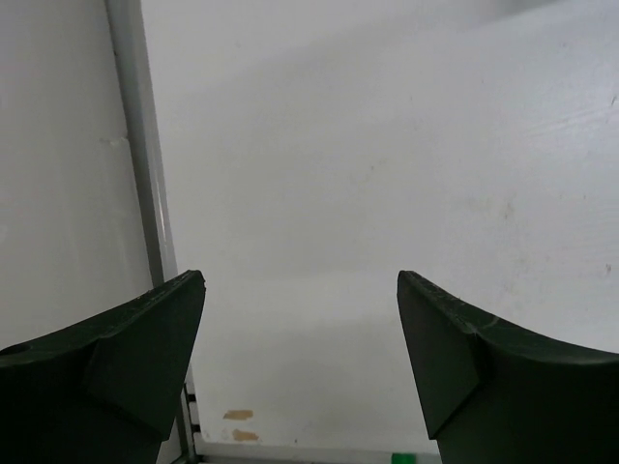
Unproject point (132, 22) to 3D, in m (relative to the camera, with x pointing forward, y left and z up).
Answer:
(0.389, 0.187, 0.223)

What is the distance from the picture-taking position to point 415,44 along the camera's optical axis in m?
0.26

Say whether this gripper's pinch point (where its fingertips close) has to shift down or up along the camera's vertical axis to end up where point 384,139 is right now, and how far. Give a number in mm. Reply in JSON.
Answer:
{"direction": "up", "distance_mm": 87}

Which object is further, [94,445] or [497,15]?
[497,15]

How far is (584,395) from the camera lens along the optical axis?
0.05 m

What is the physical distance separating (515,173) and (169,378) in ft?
0.76

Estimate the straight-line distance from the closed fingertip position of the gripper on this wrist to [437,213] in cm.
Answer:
14.8

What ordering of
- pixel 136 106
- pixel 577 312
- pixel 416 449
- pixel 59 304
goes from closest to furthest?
pixel 577 312
pixel 416 449
pixel 59 304
pixel 136 106

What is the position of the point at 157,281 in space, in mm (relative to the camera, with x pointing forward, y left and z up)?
(426, 175, -50)

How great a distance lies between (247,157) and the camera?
1.054 feet

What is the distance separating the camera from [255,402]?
32.2cm

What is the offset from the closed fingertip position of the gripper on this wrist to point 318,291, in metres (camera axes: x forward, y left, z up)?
(0.148, -0.011, -0.026)

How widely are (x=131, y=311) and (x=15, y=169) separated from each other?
0.31 meters

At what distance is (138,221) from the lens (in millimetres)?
432

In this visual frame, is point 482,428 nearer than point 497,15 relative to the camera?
Yes

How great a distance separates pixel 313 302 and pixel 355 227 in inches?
2.66

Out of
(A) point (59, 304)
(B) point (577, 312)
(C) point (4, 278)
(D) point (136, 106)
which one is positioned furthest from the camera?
(D) point (136, 106)

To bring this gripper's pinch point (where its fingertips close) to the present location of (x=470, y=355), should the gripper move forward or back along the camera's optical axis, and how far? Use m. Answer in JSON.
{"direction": "back", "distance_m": 0.071}

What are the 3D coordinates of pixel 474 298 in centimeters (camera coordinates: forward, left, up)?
(25.2, -10.8, -4.1)

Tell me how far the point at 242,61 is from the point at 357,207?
0.535ft

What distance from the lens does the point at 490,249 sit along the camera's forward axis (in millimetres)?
247

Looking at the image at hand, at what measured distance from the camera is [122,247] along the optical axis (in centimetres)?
40.9

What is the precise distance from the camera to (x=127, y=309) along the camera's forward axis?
102 mm

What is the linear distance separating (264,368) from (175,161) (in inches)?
8.04

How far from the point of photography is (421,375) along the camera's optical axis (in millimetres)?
115

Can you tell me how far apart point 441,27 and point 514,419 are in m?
0.27

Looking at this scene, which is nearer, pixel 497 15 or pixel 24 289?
pixel 497 15
